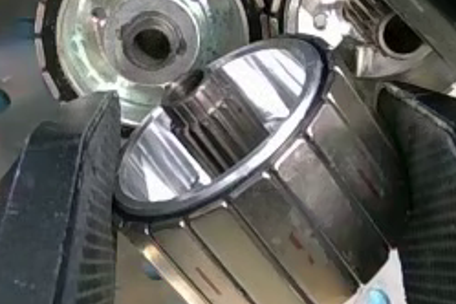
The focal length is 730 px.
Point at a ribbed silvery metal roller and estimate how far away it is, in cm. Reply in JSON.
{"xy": [260, 196], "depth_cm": 8.0}
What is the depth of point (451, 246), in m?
0.074
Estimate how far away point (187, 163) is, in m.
0.091
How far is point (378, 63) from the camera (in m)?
0.105
